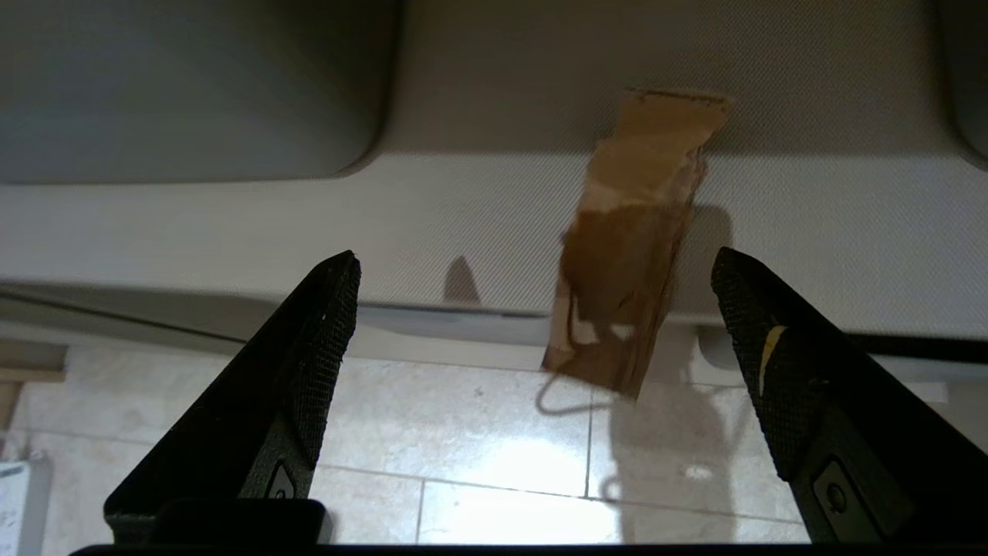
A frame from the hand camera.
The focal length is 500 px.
Side to side, the width of the torn cardboard scrap at x=646, y=168 is about 0.041 meters.
At full length, the torn cardboard scrap at x=646, y=168 measures close to 0.102 meters.
